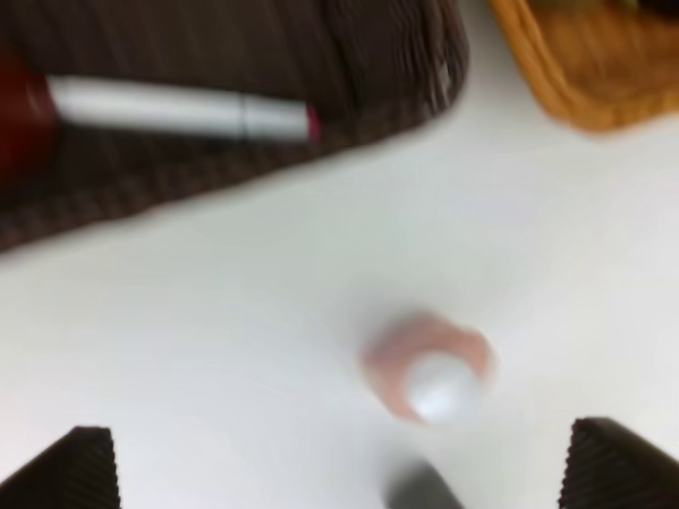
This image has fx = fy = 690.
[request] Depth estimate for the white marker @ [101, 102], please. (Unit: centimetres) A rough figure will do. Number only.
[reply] 34
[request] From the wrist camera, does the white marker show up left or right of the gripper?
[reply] left
